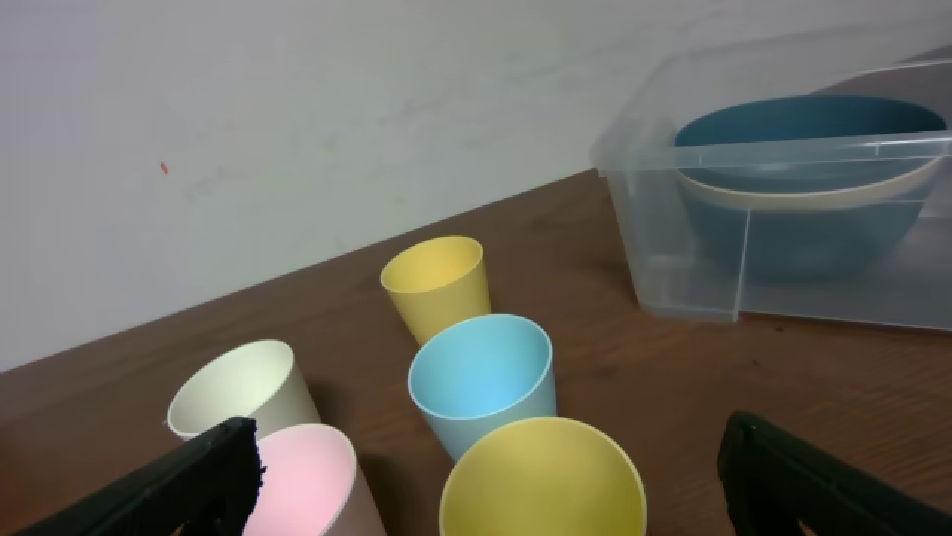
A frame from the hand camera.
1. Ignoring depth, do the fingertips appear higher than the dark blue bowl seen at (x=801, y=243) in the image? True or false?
false
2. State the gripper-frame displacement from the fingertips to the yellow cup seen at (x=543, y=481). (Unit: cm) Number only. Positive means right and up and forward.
[2.9, -10.7, 8.0]
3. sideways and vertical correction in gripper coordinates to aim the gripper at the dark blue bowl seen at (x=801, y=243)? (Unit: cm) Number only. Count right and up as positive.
[19.2, -4.0]
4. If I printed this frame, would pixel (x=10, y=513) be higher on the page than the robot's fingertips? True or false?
false
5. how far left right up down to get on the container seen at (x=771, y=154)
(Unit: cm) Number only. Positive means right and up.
[15.7, 1.4]
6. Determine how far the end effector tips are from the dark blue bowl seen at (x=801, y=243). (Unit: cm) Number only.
27.6
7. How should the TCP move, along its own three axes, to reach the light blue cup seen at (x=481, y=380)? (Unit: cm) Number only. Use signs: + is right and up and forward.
[0.1, -12.0, 16.6]
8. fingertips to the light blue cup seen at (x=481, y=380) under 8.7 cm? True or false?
false
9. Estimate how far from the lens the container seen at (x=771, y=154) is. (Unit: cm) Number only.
25.7
